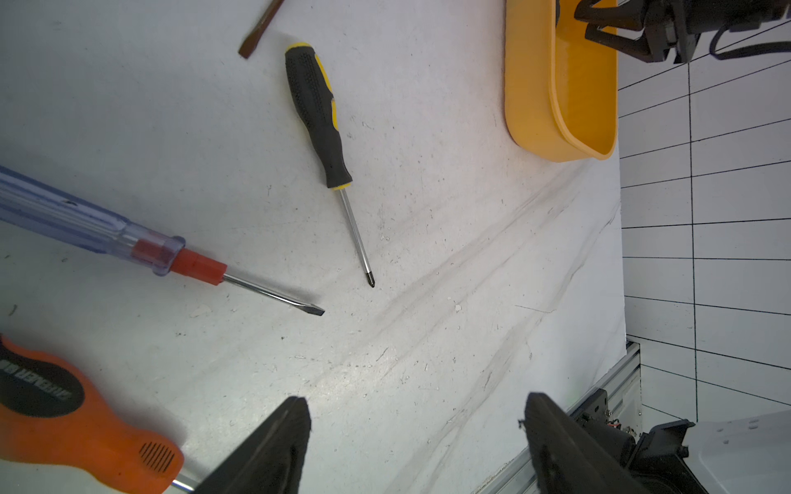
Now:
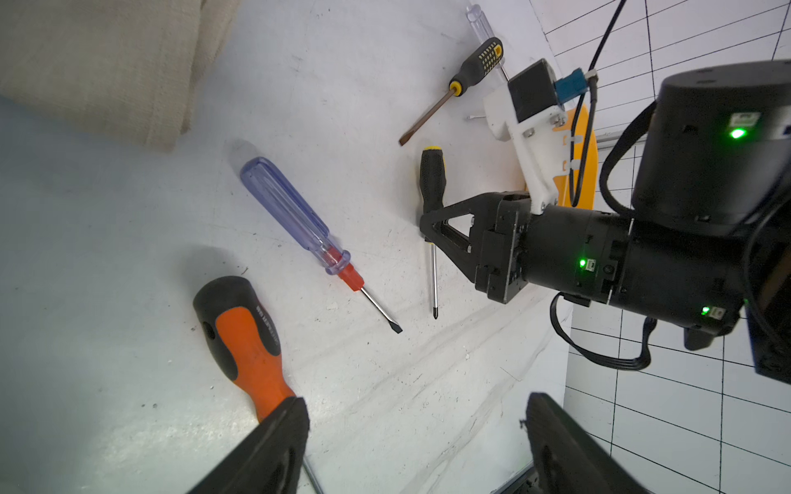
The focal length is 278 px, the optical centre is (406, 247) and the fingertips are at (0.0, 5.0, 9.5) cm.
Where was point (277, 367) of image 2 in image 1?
[88, 420]
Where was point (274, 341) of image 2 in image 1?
[59, 395]
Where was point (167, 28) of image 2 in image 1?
out of view
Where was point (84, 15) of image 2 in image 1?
out of view
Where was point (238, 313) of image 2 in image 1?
out of view
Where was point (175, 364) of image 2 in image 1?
out of view
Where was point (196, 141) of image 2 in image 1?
out of view
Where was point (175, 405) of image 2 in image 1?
out of view
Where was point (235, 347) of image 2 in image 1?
out of view
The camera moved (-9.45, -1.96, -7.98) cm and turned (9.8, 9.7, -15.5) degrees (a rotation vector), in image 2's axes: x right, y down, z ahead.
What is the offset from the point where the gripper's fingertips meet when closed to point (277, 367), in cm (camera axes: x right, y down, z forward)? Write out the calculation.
In image 1: (88, 420)
Lens distortion: small
With the camera's turn undone = (88, 420) rotated by (-9.8, -9.7, 15.5) degrees = (-170, 415)
Shift in x = -170 - 277 = -447 px
Pixels from centre = -170 - 406 = -576 px
Depth = (focal length × move right - pixels from centre × move ahead) / shift = (278 × (-9.45) - (-576) × (-7.98)) / (-447) = (-2627.1 - 4596.48) / (-447) = -7223.58 / (-447) = 16.2 cm
Right of the camera ≈ -7.5 cm
Down from the camera ≈ 6.5 cm
Offset = (right, down, depth) - fingertips = (-7.5, 6.5, 16.2) - (0.0, 5.0, 9.5) = (-7.5, 1.5, 6.7) cm
Between the fingers? no
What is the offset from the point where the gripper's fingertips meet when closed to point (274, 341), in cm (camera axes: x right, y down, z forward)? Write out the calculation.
In image 1: (59, 395)
Lens distortion: small
With the camera's turn undone = (59, 395) rotated by (-9.8, -9.7, 15.5) degrees = (-199, 368)
Shift in x = -199 - 274 = -473 px
Pixels from centre = -199 - 406 = -605 px
Depth = (focal length × move right - pixels from centre × move ahead) / shift = (278 × (-9.45) - (-605) × (-7.98)) / (-473) = (-2627.1 - 4827.9) / (-473) = -7455 / (-473) = 15.8 cm
Right of the camera ≈ -7.5 cm
Down from the camera ≈ 5.0 cm
Offset = (right, down, depth) - fingertips = (-7.5, 5.0, 15.8) - (0.0, 5.0, 9.5) = (-7.5, 0.0, 6.3) cm
Between the fingers? no
